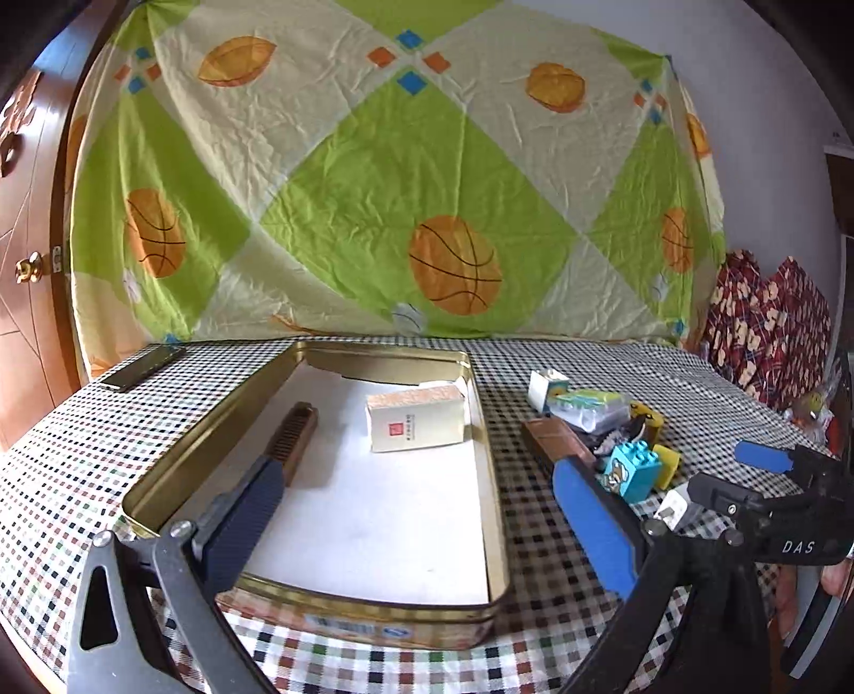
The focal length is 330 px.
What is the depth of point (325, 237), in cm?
45.0
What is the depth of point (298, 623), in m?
0.103
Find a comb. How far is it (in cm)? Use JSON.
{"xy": [292, 437], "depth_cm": 23.8}
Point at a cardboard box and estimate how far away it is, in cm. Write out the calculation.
Position in the image: (419, 418)
Opposite edges: (368, 424), (464, 412)
Span in the image = √((464 − 368)² + (424 − 412)²) = 97 px
Physical span ≈ 7.7 cm
Depth = focal length × physical span / span in the image = 330 × 7.7 / 97 = 26.2 cm
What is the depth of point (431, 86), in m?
0.375
